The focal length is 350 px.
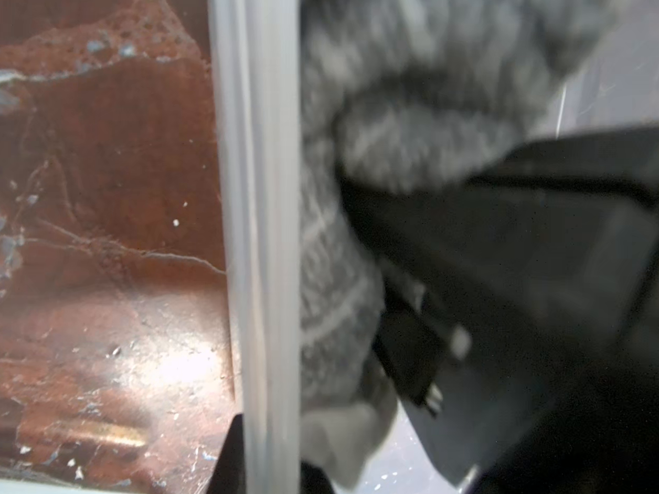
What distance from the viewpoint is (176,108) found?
0.098m

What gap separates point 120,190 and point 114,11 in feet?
0.148

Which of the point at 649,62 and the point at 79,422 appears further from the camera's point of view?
the point at 649,62

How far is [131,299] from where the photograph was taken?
10.7cm

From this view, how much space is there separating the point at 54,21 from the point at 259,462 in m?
0.113

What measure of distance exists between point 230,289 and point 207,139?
0.160 feet

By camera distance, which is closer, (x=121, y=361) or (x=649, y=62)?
(x=121, y=361)

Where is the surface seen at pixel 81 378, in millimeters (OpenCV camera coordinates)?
(-82, 41, 107)

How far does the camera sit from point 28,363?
9.8cm

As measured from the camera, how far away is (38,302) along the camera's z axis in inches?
3.74

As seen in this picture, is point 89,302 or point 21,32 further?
point 89,302

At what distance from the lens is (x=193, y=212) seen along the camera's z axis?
10.8 cm

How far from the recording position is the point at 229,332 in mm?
127

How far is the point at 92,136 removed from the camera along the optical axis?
3.53 inches

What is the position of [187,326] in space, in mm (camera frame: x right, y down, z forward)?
(-50, 26, 119)

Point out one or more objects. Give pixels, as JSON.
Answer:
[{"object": "grey fluffy cloth", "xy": [353, 141]}]

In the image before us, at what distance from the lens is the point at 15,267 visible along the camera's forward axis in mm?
90

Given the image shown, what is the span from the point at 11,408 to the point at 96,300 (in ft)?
0.140
